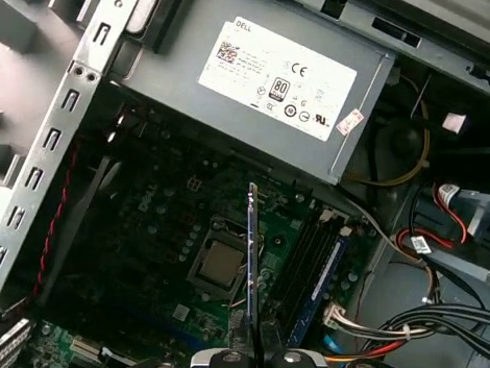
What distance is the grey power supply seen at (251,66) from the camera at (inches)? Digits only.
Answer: 8.9
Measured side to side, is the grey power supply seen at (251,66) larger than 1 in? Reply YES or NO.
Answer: YES
